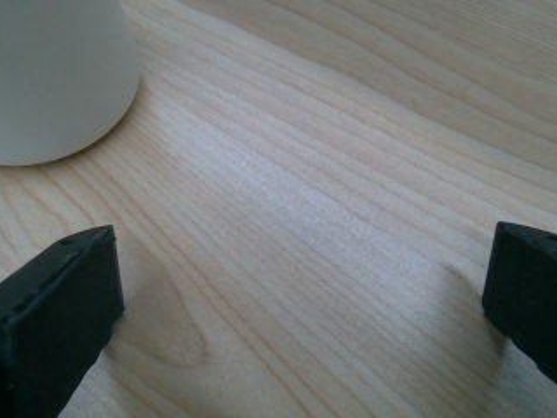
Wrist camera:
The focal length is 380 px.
Any idea how far the spot at (152, 262) is from the spot at (147, 187)?
Options: 1.1 centimeters | 2.4 centimeters | 0.5 centimeters
Answer: 2.4 centimeters
What's the range from the camera to the spot at (166, 392)?
Options: 5.2 centimeters | 8.7 centimeters
Answer: 8.7 centimeters
So how far away from us is the spot at (335, 319) in this picture?
Options: 14.9 centimeters | 9.6 centimeters
Answer: 9.6 centimeters
